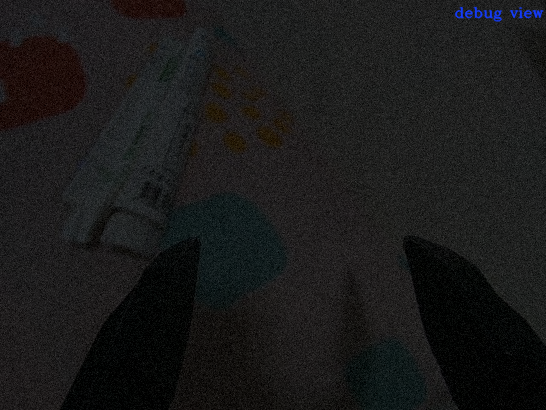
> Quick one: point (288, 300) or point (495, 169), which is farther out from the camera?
I'd go with point (495, 169).
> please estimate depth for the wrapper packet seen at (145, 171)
The wrapper packet seen at (145, 171) sits about 145 millimeters away.
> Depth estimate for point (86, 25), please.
It's about 197 millimeters away.
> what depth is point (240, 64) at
Estimated at 226 millimeters.
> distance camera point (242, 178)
Roughly 157 millimeters.
